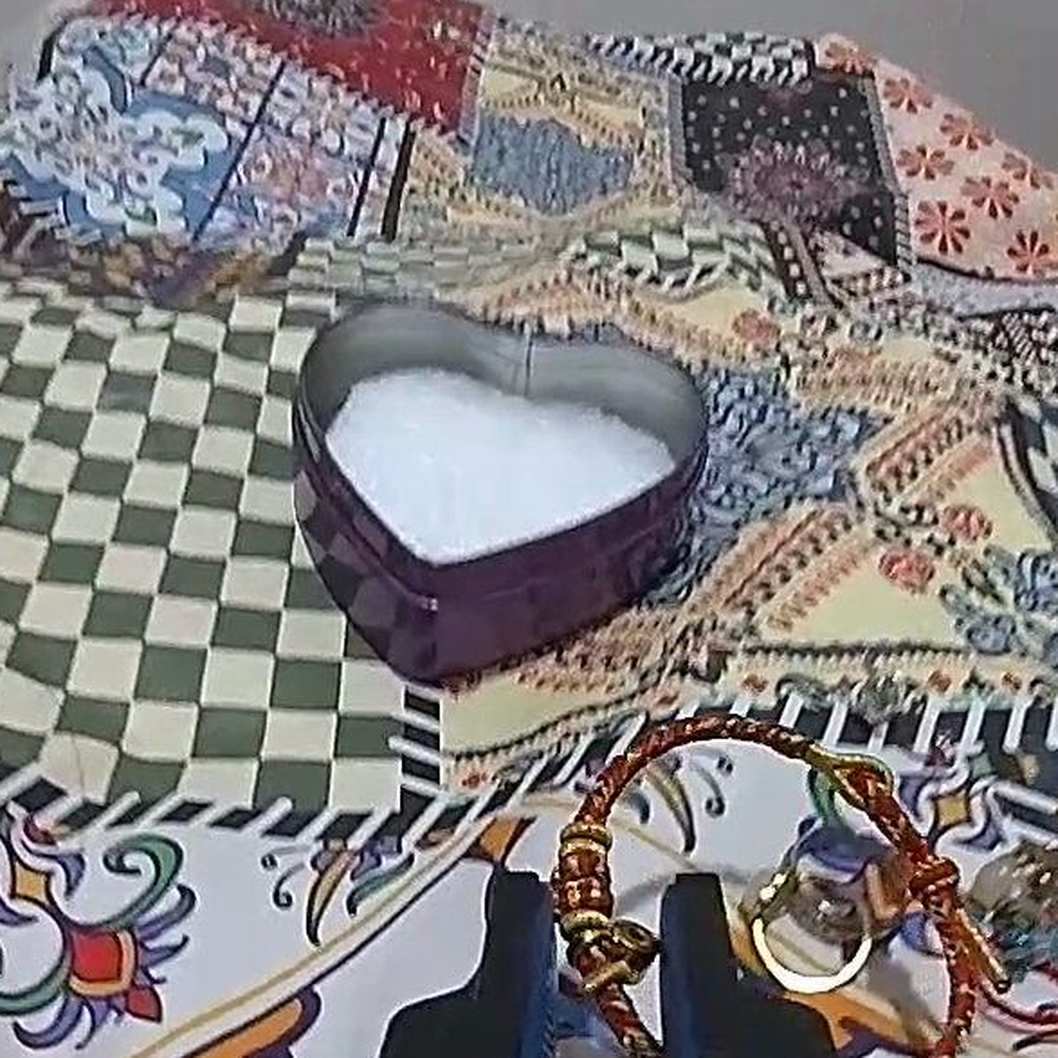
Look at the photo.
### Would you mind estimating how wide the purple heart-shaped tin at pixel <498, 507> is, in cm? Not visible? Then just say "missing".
8.9

